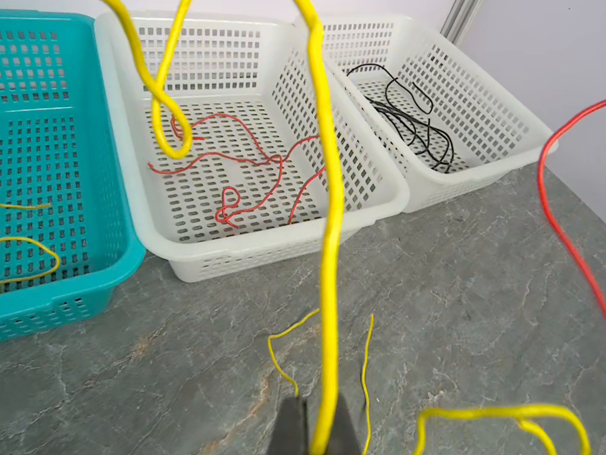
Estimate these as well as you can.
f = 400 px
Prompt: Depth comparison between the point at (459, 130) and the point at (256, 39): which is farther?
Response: the point at (459, 130)

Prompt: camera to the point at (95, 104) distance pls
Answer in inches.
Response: 16.8 in

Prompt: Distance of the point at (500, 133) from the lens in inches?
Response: 23.4 in

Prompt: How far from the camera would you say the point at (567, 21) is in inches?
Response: 25.8 in

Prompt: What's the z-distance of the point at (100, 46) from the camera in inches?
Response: 16.4 in

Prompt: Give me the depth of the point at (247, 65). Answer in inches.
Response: 22.5 in

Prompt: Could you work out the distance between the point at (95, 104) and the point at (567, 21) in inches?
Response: 29.2 in

